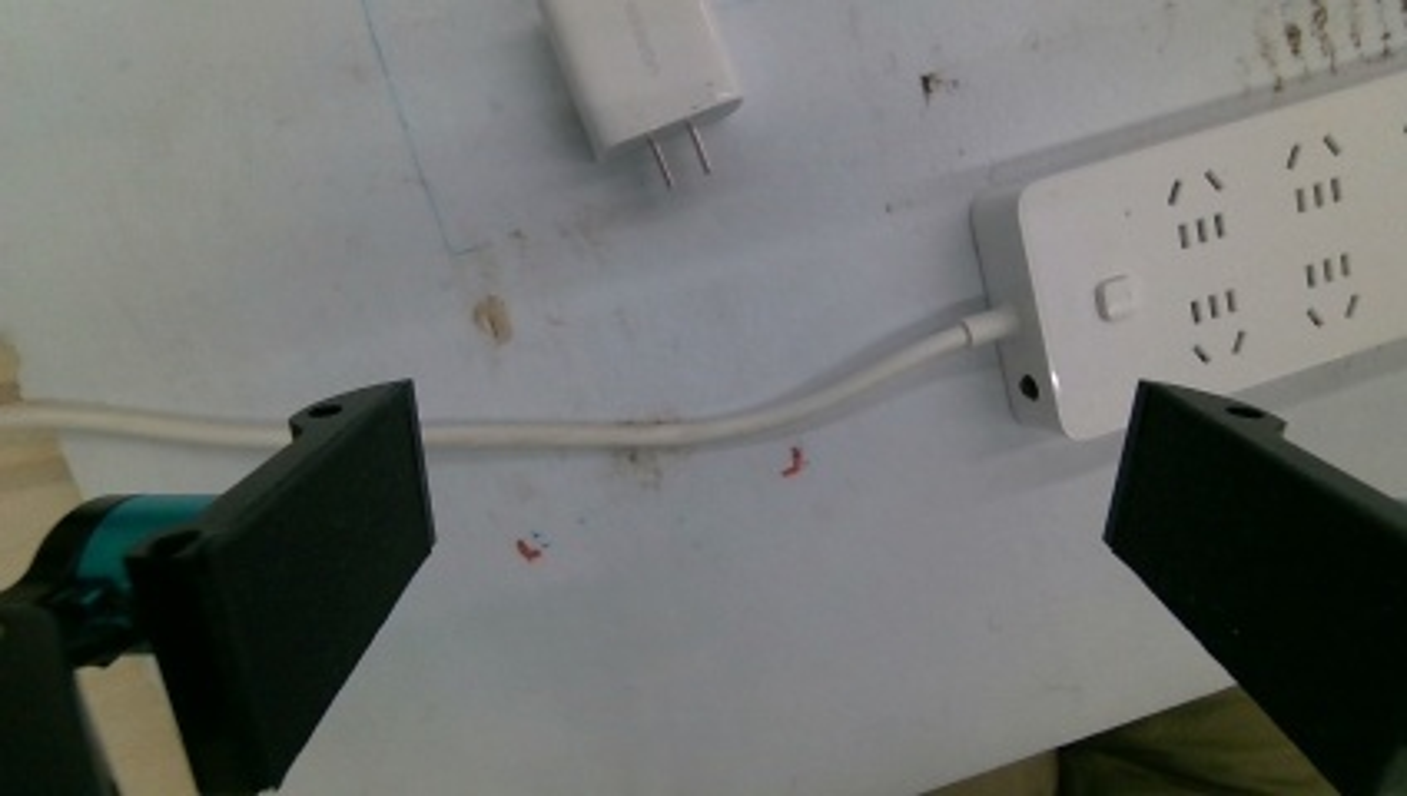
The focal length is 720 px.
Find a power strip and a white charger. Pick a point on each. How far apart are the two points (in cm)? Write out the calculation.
Power strip: pixel (1192, 260), depth ≈ 23.0 cm
White charger: pixel (642, 54), depth ≈ 20.7 cm
Offset across the image ≈ 18.3 cm
Depth offset = 23.0 − 20.7 = 2.3 cm
Distance = √(offset across the image² + depth offset²) = √(18.3² + 2.3²) = 18.4 cm
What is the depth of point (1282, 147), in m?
0.228
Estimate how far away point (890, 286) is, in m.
0.249
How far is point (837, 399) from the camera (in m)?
0.245
